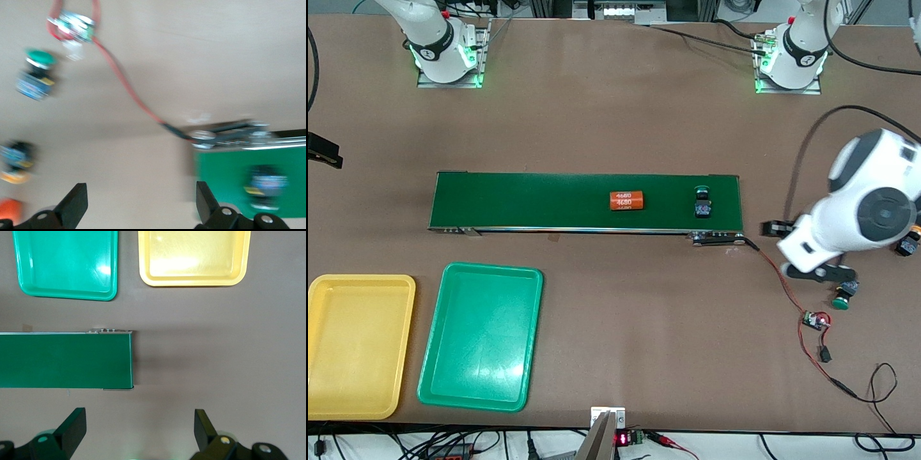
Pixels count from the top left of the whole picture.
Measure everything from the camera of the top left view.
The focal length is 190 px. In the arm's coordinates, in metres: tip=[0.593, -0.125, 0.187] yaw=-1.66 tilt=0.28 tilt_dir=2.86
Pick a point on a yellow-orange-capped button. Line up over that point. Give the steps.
Yellow-orange-capped button: pixel (14, 165)
Going straight down, the gripper lands at: (154, 112)
Error right in the image ≈ -0.283 m
Error up in the image ≈ -0.103 m
Image right, in the arm's axes = (cos(yaw), sin(yaw)) = (cos(-1.66), sin(-1.66)) = (-0.089, -0.996)
Image up, in the arm's axes = (-sin(yaw), cos(yaw)) = (0.996, -0.089)
Move = error right * image right + error up * image up = -0.283 * (-0.089, -0.996) + (-0.103) * (0.996, -0.089) = (-0.077, 0.291) m
New position = tip + move = (0.593, -0.125) + (-0.077, 0.291) = (0.516, 0.166) m
Length of the move = sqrt((-0.077)^2 + 0.291^2) = 0.301 m
Lined up before the move (within 0.02 m)? 0.301 >= 0.02, so no
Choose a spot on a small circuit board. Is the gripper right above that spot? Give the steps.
Small circuit board: pixel (72, 26)
Going straight down, the gripper lands at: (154, 112)
Error right in the image ≈ -0.127 m
Error up in the image ≈ 0.148 m
Image right, in the arm's axes = (cos(yaw), sin(yaw)) = (cos(-1.66), sin(-1.66)) = (-0.089, -0.996)
Image up, in the arm's axes = (-sin(yaw), cos(yaw)) = (0.996, -0.089)
Move = error right * image right + error up * image up = -0.127 * (-0.089, -0.996) + 0.148 * (0.996, -0.089) = (0.159, 0.113) m
New position = tip + move = (0.593, -0.125) + (0.159, 0.113) = (0.752, -0.012) m
Length of the move = sqrt(0.159^2 + 0.113^2) = 0.195 m
Lined up (within 0.02 m)? 0.195 >= 0.02, so no
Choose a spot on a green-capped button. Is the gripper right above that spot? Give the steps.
Green-capped button: pixel (35, 76)
Going straight down, the gripper lands at: (154, 112)
Error right in the image ≈ -0.196 m
Error up in the image ≈ 0.074 m
Image right, in the arm's axes = (cos(yaw), sin(yaw)) = (cos(-1.66), sin(-1.66)) = (-0.089, -0.996)
Image up, in the arm's axes = (-sin(yaw), cos(yaw)) = (0.996, -0.089)
Move = error right * image right + error up * image up = -0.196 * (-0.089, -0.996) + 0.074 * (0.996, -0.089) = (0.091, 0.189) m
New position = tip + move = (0.593, -0.125) + (0.091, 0.189) = (0.684, 0.064) m
Length of the move = sqrt(0.091^2 + 0.189^2) = 0.210 m
Lined up (within 0.02 m)? 0.210 >= 0.02, so no
